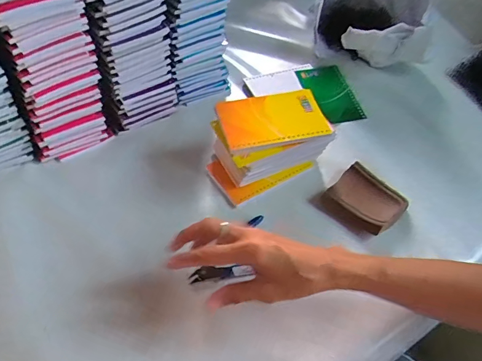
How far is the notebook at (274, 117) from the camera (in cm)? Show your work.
Edge pixels: (221, 129), (320, 110)
Actual size ~ 12.6 cm
Apparent size = sqrt((320 - 221)**2 + (129 - 110)**2) = 101 px
Focal length ~ 410 px
Depth = focal length * actual size / apparent size = 410 * 12.6 / 101 = 51.1 cm
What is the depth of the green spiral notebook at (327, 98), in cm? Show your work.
Edge pixels: (295, 72), (366, 117)
Actual size ~ 13.9 cm
Apparent size = sqrt((366 - 295)**2 + (117 - 72)**2) = 84 px
Depth = focal length * actual size / apparent size = 410 * 13.9 / 84 = 67.8 cm
